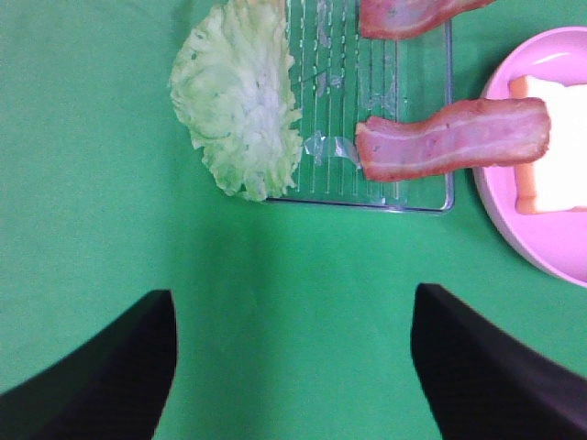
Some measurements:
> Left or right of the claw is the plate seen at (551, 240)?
The plate seen at (551, 240)? right.
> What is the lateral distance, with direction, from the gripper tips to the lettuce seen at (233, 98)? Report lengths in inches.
It comes to 1.2 in to the left.
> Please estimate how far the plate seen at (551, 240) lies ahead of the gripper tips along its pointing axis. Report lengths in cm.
About 22.6 cm along the axis.
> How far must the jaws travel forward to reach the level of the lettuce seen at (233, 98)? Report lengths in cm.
Something like 15.8 cm.
